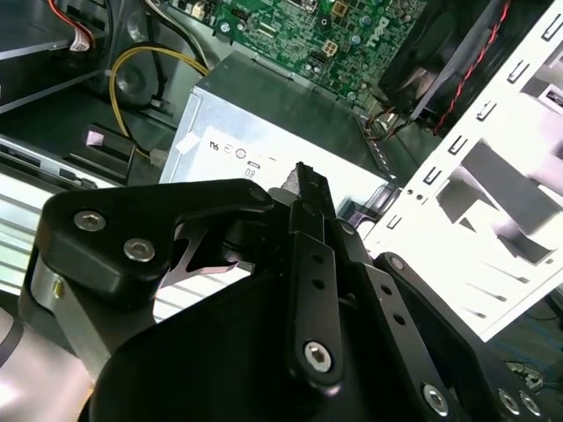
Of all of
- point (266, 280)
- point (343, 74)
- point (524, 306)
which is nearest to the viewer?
point (266, 280)

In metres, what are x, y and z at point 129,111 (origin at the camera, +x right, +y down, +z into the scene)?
(-0.154, -0.100, 0.353)

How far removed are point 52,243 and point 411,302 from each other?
0.095 metres

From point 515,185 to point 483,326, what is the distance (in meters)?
0.313

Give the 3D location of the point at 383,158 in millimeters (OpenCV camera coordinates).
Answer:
(77, -38, 260)

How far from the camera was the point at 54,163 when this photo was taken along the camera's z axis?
0.216 metres

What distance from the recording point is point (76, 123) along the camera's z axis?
283 mm

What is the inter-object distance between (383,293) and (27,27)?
0.988 ft

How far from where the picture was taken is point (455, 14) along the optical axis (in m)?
0.208

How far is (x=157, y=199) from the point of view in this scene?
92mm

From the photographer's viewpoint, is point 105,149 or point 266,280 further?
point 105,149

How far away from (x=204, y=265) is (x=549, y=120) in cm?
39.4

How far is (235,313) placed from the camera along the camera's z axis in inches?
2.93

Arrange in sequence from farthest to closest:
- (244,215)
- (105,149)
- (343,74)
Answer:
(343,74) → (105,149) → (244,215)

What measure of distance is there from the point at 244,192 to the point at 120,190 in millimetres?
40

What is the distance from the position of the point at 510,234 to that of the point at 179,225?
454 millimetres

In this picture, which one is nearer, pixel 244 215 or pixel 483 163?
pixel 244 215

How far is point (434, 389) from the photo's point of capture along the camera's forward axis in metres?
0.066

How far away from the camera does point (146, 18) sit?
31.2cm

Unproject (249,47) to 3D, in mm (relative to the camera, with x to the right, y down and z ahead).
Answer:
(-28, -147, 317)

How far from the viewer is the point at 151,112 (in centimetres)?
36.0

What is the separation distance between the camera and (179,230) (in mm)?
92

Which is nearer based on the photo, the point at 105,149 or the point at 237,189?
the point at 237,189
